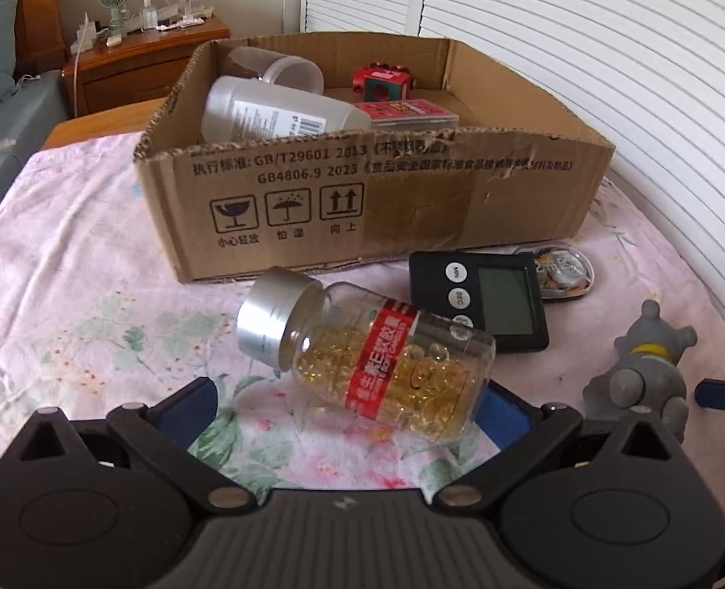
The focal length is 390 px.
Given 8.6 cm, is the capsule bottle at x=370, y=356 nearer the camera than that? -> No
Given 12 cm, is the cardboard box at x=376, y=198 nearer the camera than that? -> No
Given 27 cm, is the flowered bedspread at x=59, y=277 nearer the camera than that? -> Yes
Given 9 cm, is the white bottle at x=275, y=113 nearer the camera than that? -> No
